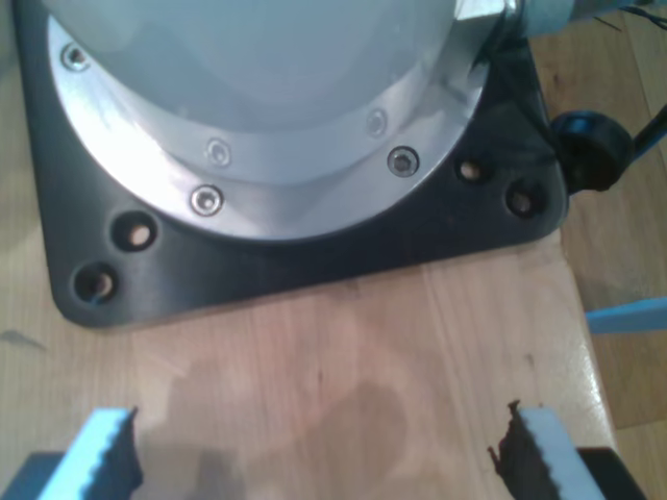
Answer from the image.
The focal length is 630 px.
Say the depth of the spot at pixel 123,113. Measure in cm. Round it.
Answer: 16 cm.
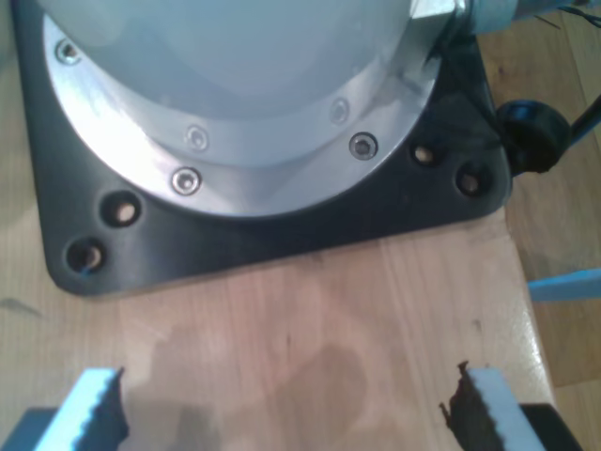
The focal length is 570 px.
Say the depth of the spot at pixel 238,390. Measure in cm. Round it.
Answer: 18 cm.
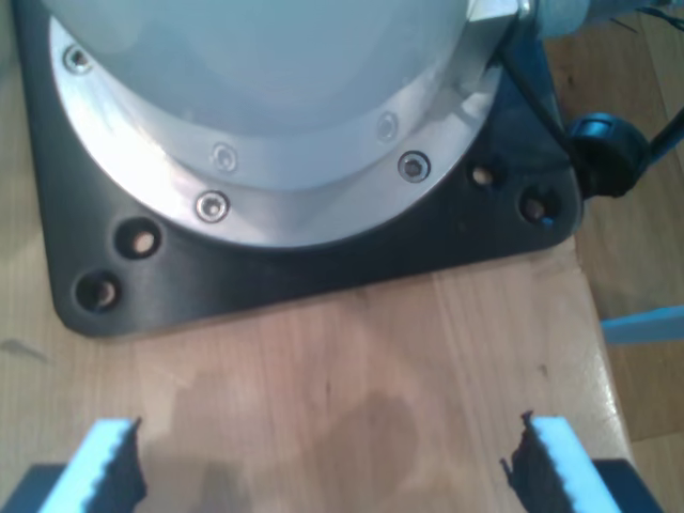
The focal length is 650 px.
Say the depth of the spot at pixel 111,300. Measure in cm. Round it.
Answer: 18 cm.
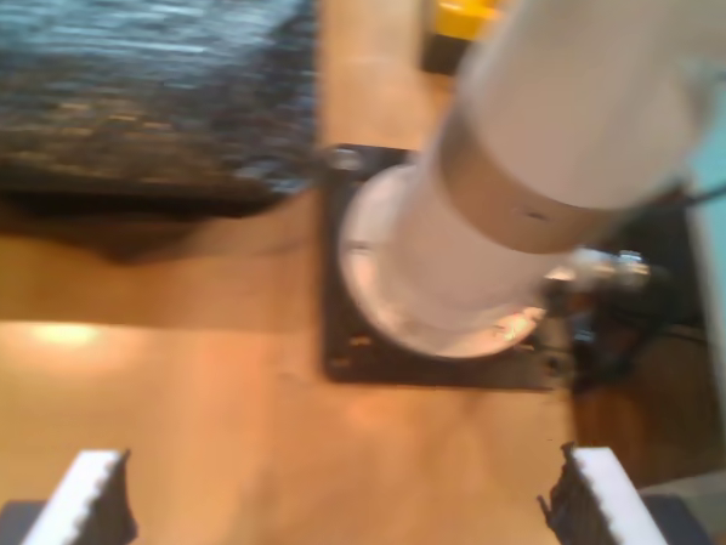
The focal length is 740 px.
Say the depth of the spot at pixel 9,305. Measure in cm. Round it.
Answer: 37 cm.
